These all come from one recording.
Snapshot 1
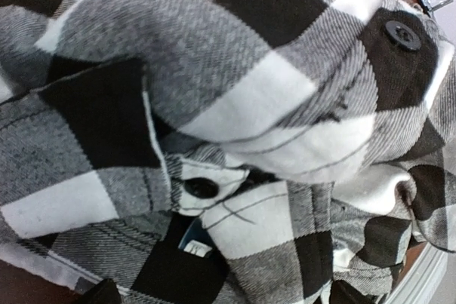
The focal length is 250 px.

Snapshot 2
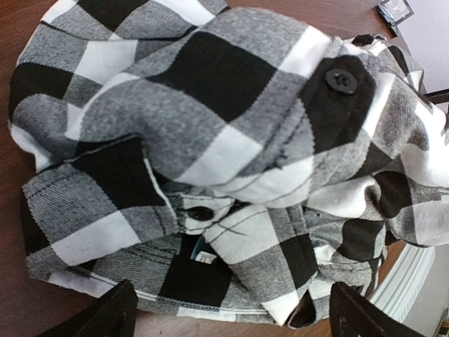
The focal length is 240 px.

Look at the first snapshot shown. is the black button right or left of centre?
Right.
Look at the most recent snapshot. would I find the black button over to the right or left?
Right.
